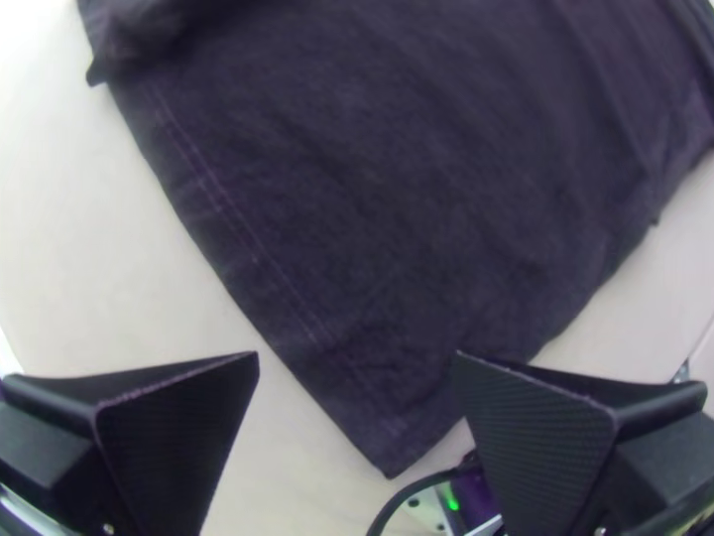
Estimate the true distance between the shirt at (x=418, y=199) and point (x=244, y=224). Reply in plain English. ~8.6 cm
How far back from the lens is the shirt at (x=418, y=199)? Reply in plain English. The shirt at (x=418, y=199) sits about 16.3 cm away.
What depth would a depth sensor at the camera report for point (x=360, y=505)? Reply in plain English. Maybe 18.2 cm.
